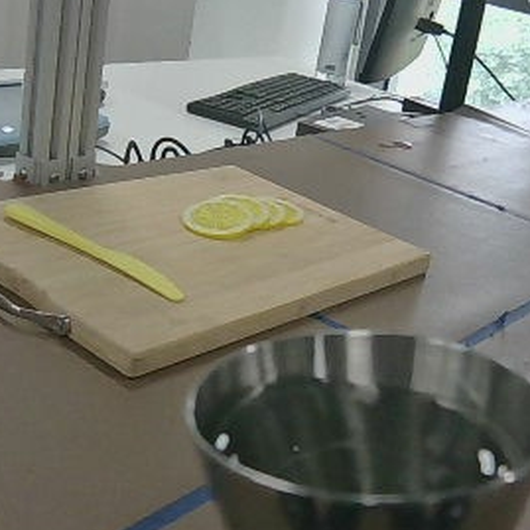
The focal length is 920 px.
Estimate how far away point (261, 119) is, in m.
1.498
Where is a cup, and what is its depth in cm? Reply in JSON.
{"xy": [333, 507], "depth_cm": 18.0}
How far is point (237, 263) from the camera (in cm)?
68.1
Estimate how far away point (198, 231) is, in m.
0.720
